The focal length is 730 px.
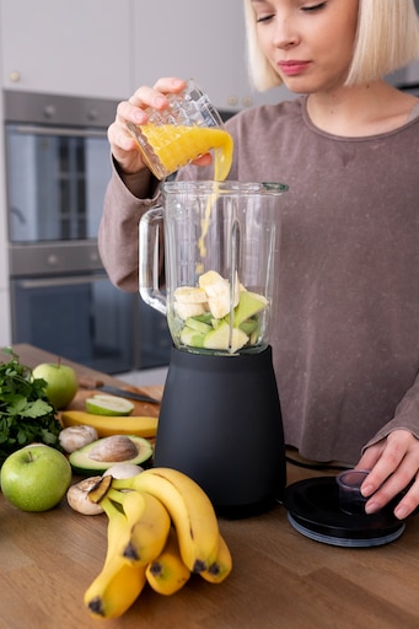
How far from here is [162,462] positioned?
83 centimetres

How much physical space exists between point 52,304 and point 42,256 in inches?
7.7

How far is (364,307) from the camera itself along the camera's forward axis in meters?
1.15

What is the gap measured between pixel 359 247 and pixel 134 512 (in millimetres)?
640

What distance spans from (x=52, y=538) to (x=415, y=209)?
0.72 m

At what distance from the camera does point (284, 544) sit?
0.77 metres

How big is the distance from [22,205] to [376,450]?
2.11 metres

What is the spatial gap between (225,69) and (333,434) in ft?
7.66

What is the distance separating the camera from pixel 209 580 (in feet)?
2.17

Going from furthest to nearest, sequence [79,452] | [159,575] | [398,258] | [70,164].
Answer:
[70,164], [398,258], [79,452], [159,575]

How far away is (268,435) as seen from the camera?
814 millimetres

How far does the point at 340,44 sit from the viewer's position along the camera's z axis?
3.47 ft

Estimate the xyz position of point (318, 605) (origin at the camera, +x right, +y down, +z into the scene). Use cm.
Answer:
(10, 26, 65)

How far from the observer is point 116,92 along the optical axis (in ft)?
9.31

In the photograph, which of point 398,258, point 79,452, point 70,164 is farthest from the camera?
point 70,164

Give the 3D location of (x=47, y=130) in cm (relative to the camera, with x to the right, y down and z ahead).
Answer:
(-60, -68, 268)

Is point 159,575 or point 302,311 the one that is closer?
point 159,575

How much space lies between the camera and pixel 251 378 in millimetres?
800

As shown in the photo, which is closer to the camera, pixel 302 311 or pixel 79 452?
pixel 79 452

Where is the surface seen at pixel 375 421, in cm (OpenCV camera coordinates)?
(27, 17, 119)

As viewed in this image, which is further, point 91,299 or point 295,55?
point 91,299

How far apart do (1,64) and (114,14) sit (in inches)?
20.3

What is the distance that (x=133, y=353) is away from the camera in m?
3.07
